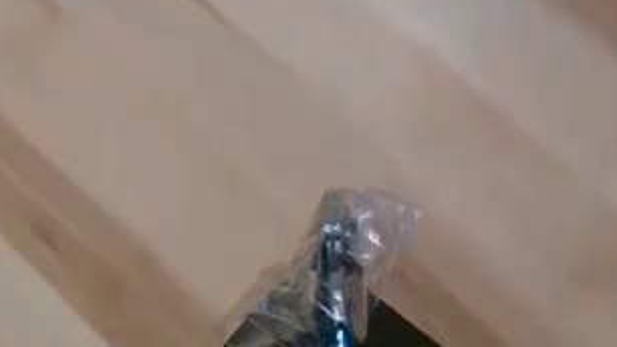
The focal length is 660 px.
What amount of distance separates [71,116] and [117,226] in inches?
2.04

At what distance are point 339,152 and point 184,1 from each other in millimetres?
91

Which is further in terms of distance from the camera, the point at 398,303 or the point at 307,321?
the point at 398,303

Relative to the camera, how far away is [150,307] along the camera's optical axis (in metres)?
0.263

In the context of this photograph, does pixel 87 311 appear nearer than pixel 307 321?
No

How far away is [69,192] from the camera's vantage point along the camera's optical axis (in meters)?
0.270

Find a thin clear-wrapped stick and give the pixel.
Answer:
(331,305)

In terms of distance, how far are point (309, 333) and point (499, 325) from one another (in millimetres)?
186

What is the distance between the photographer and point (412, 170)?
262 mm

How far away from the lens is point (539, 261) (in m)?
0.255

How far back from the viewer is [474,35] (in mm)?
265

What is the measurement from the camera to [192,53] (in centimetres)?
27.3

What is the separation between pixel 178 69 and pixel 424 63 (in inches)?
3.93

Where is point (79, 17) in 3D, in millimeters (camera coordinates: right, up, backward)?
(-99, 67, -278)

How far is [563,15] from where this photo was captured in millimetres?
264

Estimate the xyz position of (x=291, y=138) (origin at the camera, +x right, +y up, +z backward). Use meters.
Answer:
(-0.008, 0.014, -0.266)

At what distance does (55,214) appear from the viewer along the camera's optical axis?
270 mm

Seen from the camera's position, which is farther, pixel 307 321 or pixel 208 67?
pixel 208 67
